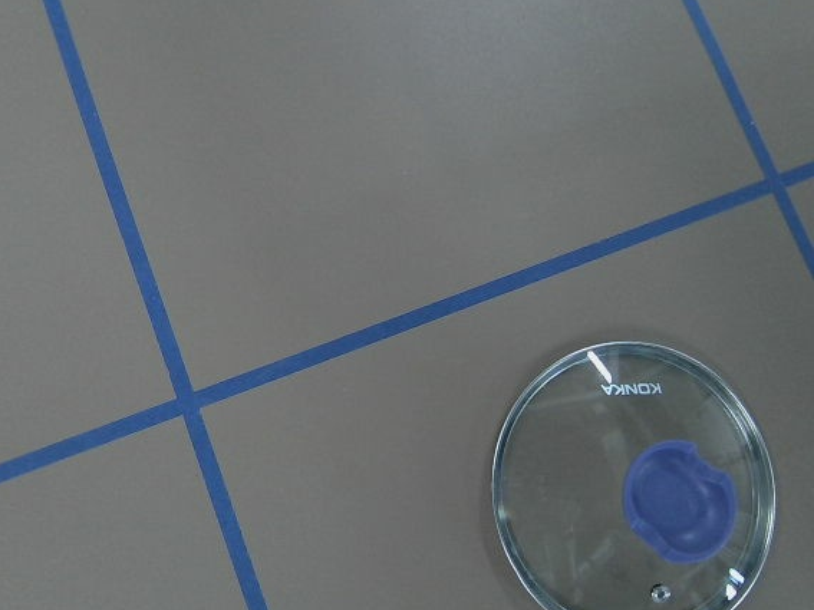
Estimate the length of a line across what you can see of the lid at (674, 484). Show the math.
Physical span ~ 17.4 cm
Edge pixels: (493, 484), (773, 484)
Span in pixels = 773 - 493 = 280 px
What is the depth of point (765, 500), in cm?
40.3
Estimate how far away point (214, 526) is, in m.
0.38
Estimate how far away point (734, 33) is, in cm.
45.5
